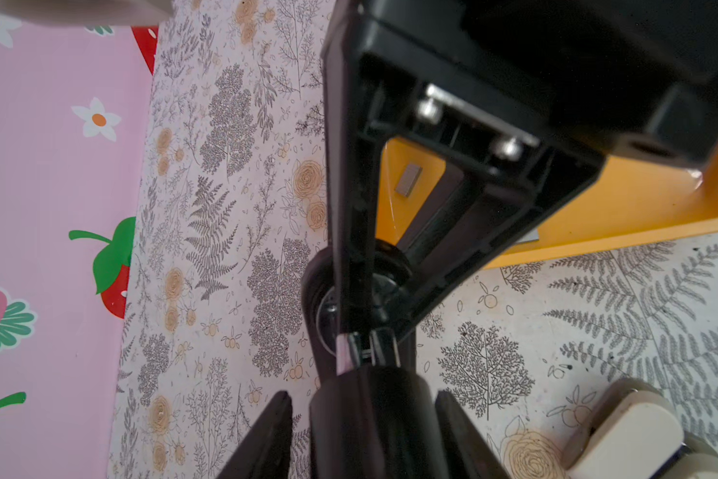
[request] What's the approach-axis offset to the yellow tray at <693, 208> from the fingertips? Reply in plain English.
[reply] Along where the gripper points, the separation between its tips and the yellow tray at <693, 208> is 11.1 centimeters.
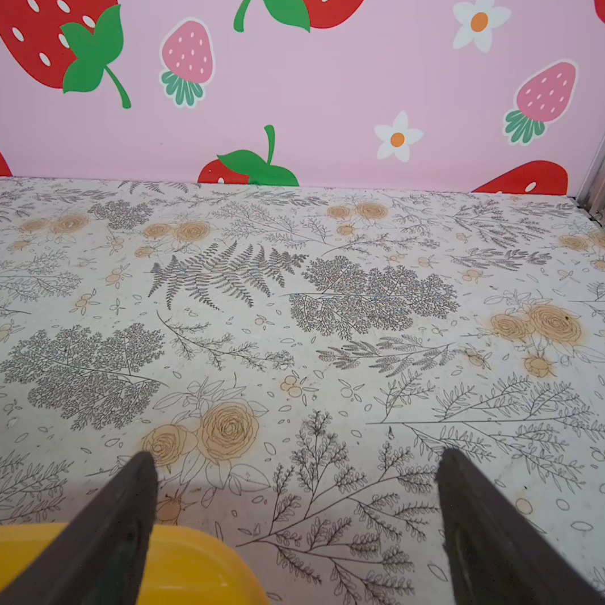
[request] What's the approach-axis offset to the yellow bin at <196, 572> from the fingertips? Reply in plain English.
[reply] Along where the gripper points, the separation between its tips and the yellow bin at <196, 572> is 2.0 centimeters.
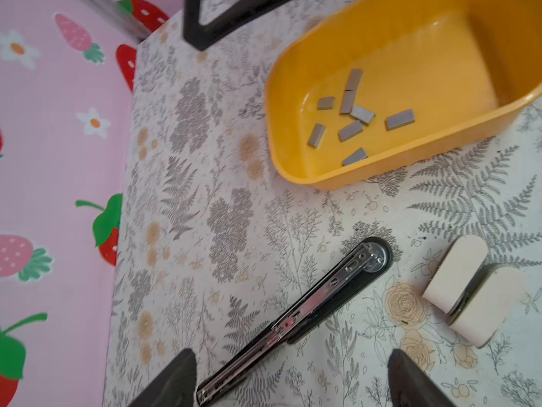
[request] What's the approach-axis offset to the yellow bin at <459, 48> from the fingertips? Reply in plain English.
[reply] Along where the gripper points, the separation between its tips and the yellow bin at <459, 48> is 24.2 centimeters.
